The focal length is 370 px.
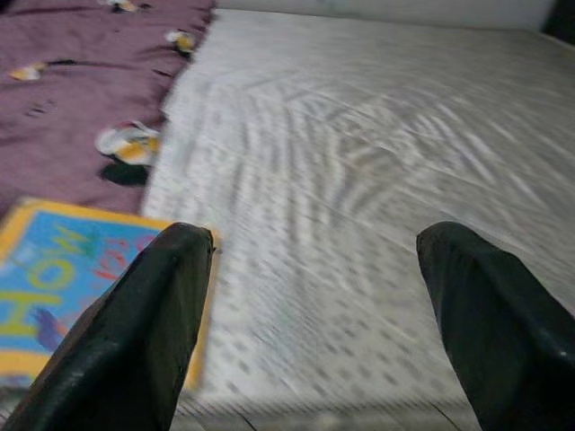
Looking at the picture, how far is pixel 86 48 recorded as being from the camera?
71.7 cm

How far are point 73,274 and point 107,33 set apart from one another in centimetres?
69.0

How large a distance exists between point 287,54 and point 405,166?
506mm

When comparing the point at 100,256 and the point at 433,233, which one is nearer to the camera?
the point at 433,233

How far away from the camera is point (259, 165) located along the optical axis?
490 millimetres

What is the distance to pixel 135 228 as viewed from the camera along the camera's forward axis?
350mm

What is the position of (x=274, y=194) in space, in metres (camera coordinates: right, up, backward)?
(-0.016, 0.022, -0.444)

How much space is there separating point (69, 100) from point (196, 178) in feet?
0.80

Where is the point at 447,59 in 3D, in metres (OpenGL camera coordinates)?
(0.424, 0.404, -0.968)

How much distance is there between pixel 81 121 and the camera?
1.581 ft

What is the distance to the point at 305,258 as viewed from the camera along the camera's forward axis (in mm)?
365

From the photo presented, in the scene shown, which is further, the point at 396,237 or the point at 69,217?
the point at 396,237

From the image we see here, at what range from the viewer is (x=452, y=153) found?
562 mm

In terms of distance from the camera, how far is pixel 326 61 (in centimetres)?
86.3

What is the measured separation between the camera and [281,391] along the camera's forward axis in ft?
0.86

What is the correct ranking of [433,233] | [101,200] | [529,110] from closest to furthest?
[433,233] < [101,200] < [529,110]

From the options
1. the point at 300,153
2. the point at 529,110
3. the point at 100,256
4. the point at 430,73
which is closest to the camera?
the point at 100,256

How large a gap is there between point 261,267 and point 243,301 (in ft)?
0.14

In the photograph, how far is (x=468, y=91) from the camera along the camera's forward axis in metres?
0.80

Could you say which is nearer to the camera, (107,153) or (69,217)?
(69,217)

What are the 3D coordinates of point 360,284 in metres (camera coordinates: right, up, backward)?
(0.069, -0.067, -0.344)

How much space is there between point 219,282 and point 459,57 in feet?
3.24

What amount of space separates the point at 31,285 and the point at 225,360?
16.0 centimetres
